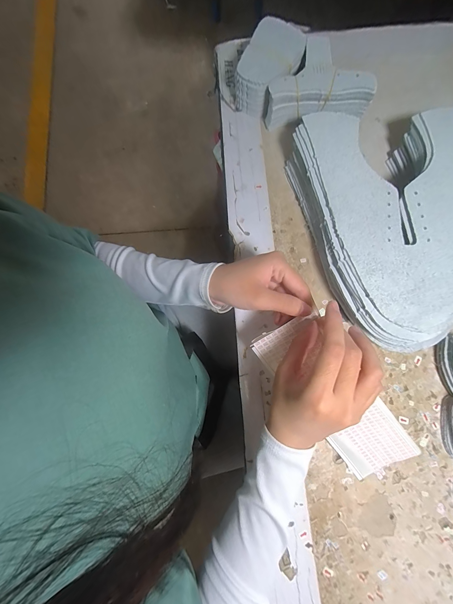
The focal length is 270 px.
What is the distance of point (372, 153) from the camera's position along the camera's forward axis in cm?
37.5

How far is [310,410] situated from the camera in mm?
202

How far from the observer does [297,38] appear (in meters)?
0.346

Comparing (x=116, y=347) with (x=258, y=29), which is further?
(x=258, y=29)

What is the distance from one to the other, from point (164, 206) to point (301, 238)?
111.6 cm

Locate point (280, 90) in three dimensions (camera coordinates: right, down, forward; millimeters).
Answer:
(68, -270, 339)

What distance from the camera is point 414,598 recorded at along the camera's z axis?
0.283m

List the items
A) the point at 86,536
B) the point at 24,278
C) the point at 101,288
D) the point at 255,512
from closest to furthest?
the point at 86,536
the point at 24,278
the point at 101,288
the point at 255,512

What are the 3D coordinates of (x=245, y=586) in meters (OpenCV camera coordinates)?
(0.017, 0.254, 0.239)

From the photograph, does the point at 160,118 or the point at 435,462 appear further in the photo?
the point at 160,118

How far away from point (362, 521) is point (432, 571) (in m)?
0.087

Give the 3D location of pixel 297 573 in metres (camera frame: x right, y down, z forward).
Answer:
(0.077, 0.295, 0.290)

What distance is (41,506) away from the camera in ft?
0.458

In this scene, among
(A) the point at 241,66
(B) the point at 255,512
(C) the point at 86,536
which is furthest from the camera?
(A) the point at 241,66

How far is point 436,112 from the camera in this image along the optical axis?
0.325 m

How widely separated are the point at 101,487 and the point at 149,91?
5.756 feet

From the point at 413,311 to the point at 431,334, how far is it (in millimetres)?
30

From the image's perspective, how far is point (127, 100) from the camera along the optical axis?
4.493 ft

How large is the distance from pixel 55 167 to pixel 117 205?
1.450 ft

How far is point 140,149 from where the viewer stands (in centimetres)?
135.0

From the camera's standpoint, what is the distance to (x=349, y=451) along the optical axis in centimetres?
30.3

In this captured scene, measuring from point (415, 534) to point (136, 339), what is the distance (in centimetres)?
37.2

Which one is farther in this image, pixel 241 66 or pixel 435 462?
pixel 241 66
